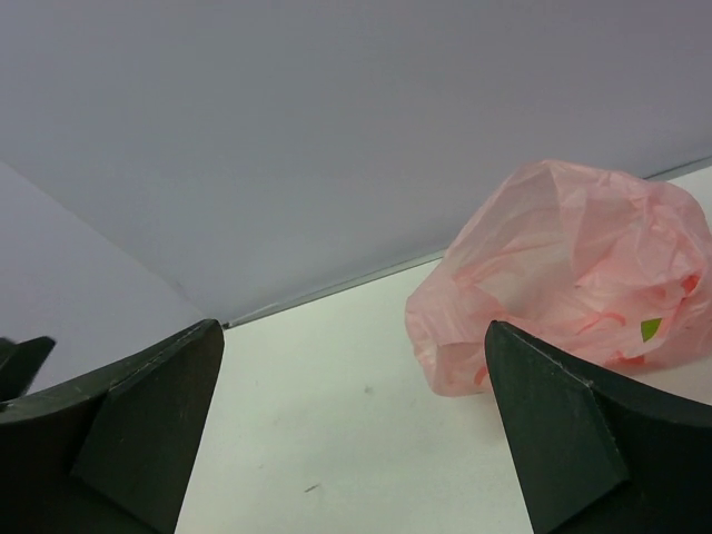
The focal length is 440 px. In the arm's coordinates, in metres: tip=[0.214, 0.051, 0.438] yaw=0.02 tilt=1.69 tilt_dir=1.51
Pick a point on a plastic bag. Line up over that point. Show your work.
Plastic bag: at (584, 256)
Where the gripper would land: below the image
Error right in the image ~ 0.106 m
Error up in the image ~ 0.279 m
Image right, in the arm's axes = (cos(yaw), sin(yaw)) = (cos(0.02), sin(0.02)) = (1.000, 0.020)
Image up, in the arm's axes = (-sin(yaw), cos(yaw)) = (-0.020, 1.000)
Move = error right * image right + error up * image up = 0.106 * (1.000, 0.020) + 0.279 * (-0.020, 1.000) = (0.100, 0.281) m
Goal = tip + move = (0.214, 0.051) + (0.100, 0.281) = (0.314, 0.332) m
Length of the move = sqrt(0.100**2 + 0.281**2) = 0.298 m
Lined up to begin with (within 0.02 m)? 0.298 >= 0.02, so no
